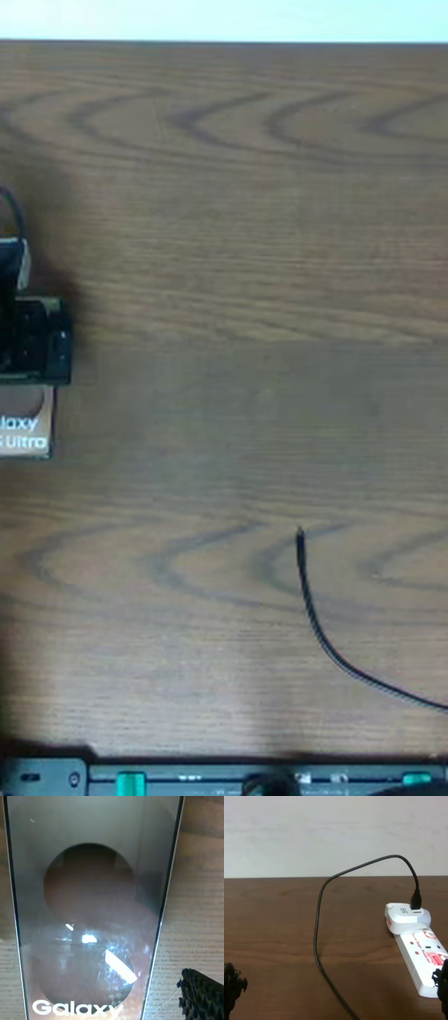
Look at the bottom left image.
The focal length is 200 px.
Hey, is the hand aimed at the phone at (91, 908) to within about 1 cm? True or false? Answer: False
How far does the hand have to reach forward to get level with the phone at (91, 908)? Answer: 0.022 m
